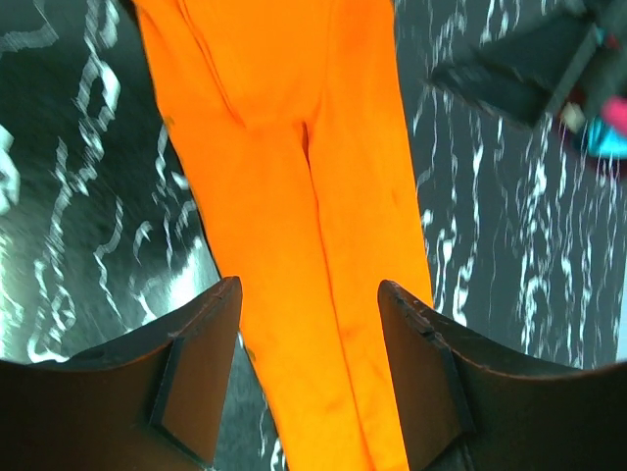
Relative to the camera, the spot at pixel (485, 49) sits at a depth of 22cm.
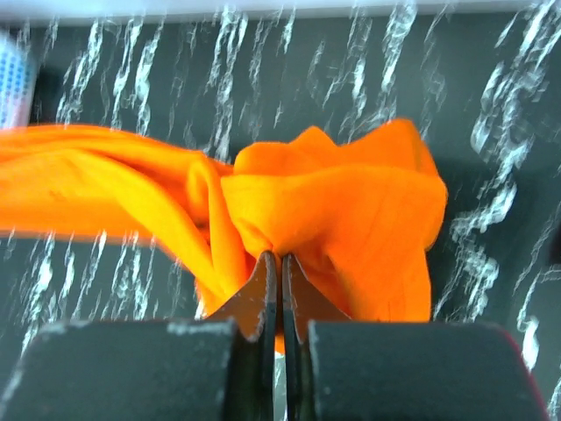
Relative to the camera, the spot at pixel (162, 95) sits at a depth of 48cm.
